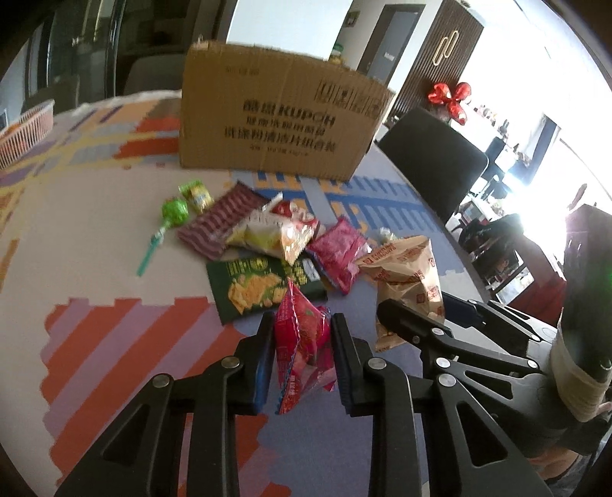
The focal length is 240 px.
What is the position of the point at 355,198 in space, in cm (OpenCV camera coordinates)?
(7.1, -8.2, 30.2)

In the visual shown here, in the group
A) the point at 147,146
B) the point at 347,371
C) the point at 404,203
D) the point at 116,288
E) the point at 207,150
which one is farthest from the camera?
the point at 404,203

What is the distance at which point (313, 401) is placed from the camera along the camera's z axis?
0.454 ft

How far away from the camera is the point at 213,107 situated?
190 mm

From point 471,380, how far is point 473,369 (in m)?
0.01

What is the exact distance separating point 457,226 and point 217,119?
7.207ft

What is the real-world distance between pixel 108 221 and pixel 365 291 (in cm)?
26.1

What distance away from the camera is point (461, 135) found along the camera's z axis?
0.56 m

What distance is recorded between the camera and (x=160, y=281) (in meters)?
0.16

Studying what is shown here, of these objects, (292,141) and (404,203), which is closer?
(292,141)

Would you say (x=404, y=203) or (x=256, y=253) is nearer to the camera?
(x=256, y=253)

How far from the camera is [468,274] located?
0.28m

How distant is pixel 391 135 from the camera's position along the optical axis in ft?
2.41

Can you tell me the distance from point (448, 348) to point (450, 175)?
27.78 inches

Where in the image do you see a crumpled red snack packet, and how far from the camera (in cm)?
[306, 336], 10.5 cm

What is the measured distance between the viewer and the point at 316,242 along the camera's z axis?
0.20 m

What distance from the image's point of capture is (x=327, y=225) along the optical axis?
0.826 feet

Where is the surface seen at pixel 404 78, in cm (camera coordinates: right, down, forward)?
(106.0, -189.4, 174.1)
